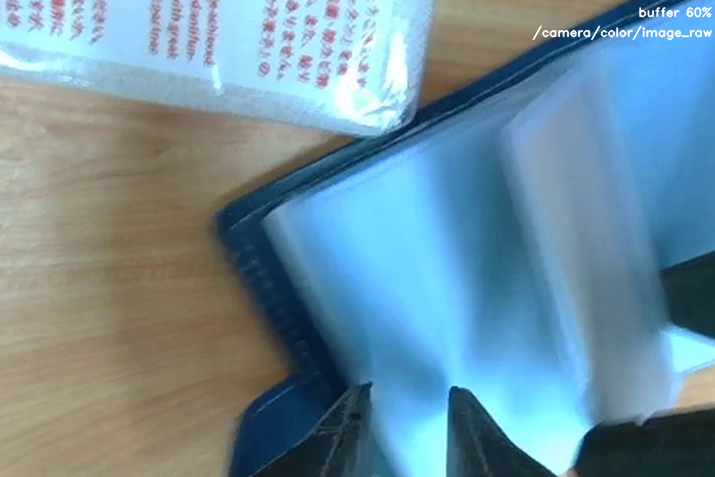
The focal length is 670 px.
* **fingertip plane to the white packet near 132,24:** 0.007m
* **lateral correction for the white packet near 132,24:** left 0.036m
